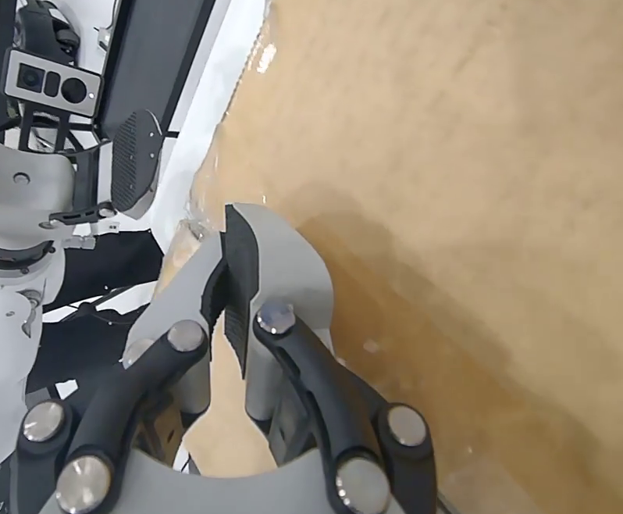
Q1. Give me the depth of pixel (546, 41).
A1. Pixel (546, 41) sits about 77 millimetres away.

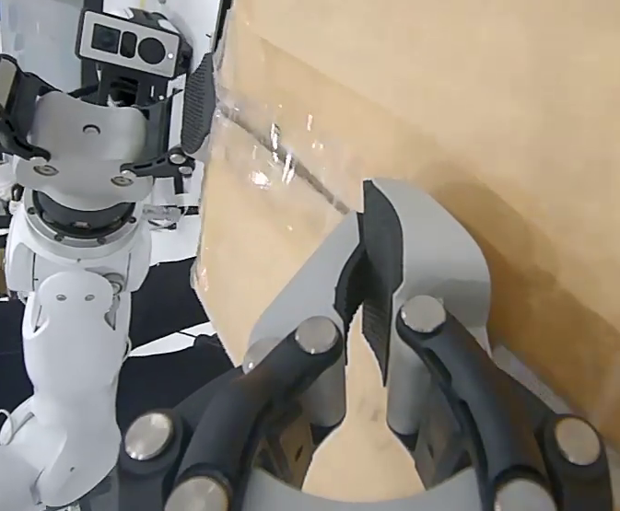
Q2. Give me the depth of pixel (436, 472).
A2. Pixel (436, 472) sits about 84 millimetres away.

